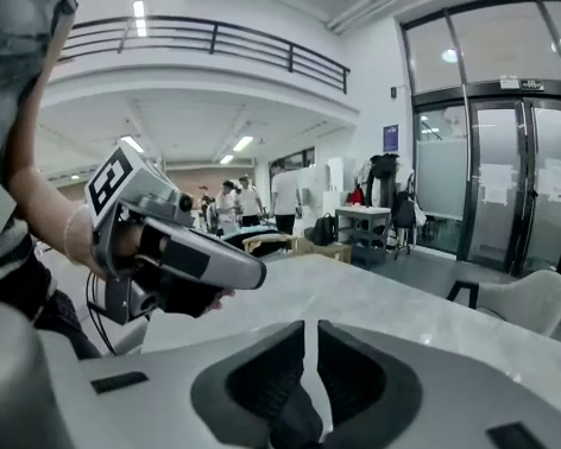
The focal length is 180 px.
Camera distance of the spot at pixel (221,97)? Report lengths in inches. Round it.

89 in

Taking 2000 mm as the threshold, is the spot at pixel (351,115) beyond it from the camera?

Yes

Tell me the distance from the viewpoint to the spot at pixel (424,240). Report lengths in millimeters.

2379 mm

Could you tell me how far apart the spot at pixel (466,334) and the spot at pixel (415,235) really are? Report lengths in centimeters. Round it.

293 cm

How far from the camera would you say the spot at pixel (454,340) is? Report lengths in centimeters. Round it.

20 cm

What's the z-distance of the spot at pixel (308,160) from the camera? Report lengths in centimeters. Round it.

471 cm

